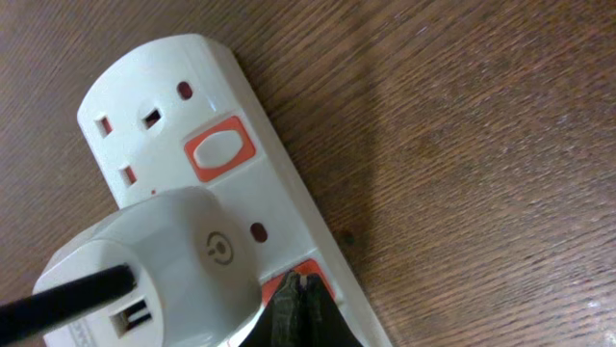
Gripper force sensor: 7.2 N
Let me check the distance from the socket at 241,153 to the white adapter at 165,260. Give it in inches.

Approximately 1.6 in

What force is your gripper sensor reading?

7.2 N

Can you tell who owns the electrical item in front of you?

No, I can't tell who owns it from the photo.

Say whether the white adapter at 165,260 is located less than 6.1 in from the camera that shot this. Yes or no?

Yes

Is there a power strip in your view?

Yes, there is a power strip in view.

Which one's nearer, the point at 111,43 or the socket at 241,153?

The socket at 241,153

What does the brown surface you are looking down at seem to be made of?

It seems to be made of wood, or something with a wood-grain finish.

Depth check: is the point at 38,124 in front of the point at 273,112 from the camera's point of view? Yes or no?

No

